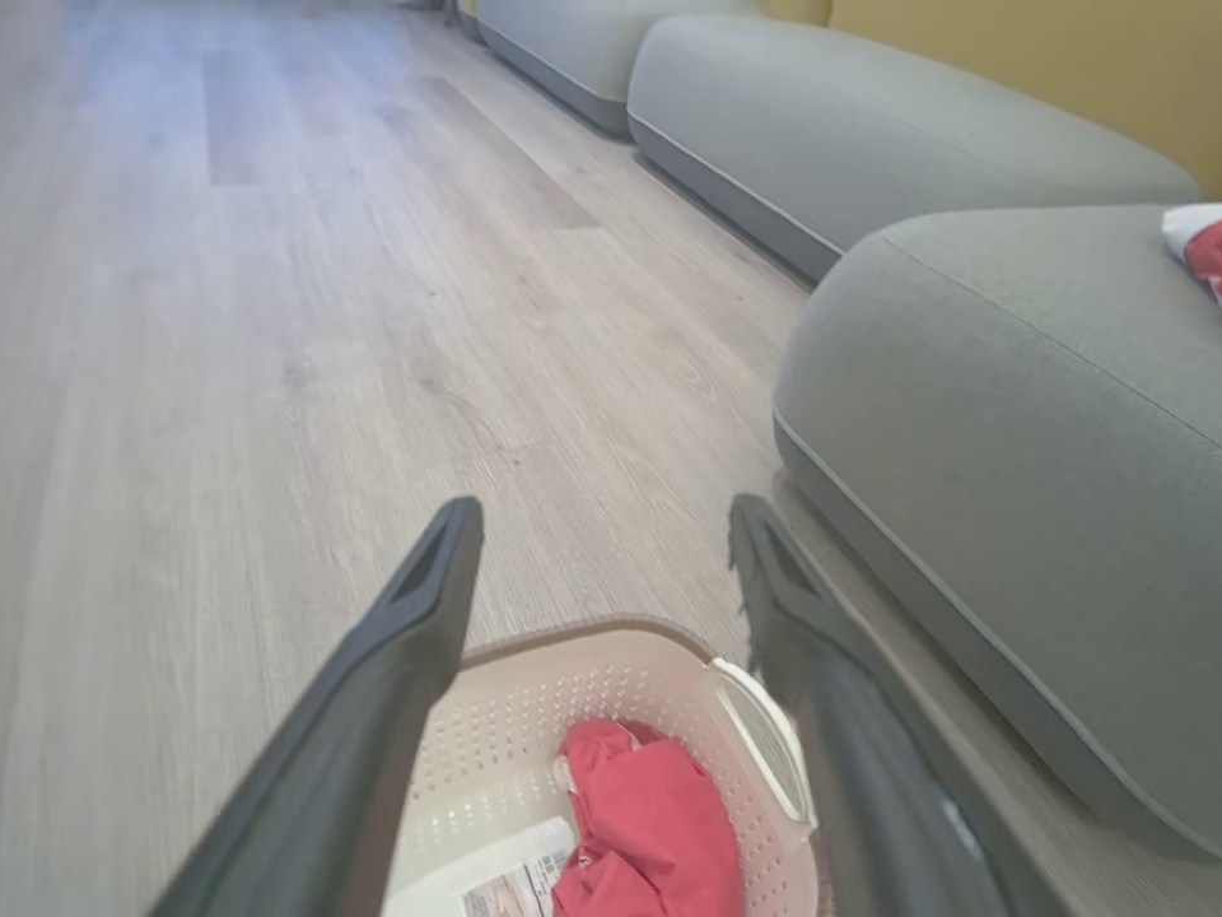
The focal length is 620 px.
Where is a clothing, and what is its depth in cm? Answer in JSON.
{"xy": [653, 867], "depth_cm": 38.5}
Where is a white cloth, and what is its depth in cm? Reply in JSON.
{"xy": [1195, 220], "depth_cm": 52.6}
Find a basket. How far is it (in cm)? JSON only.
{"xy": [624, 673], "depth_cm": 47.3}
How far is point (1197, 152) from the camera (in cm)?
104.9
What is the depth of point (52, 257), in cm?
94.9
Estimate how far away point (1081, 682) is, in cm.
45.9
